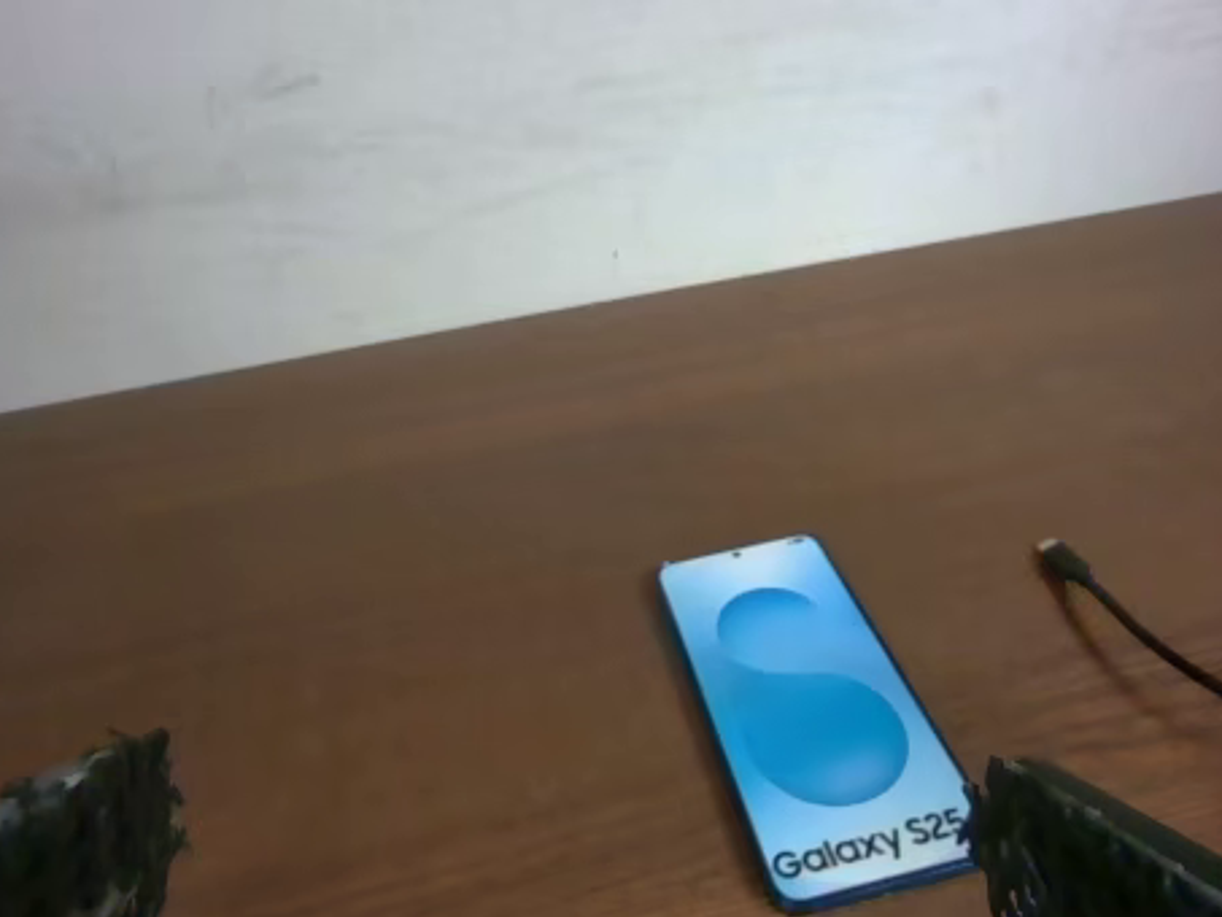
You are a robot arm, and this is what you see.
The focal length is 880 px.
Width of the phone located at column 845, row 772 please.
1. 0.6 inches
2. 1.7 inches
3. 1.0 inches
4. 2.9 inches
4
